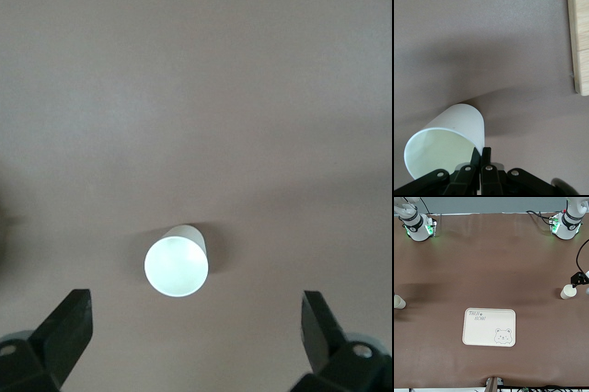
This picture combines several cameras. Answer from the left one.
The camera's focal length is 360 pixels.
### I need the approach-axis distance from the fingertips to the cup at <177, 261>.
258 millimeters

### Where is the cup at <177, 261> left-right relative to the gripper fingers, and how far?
40 millimeters left

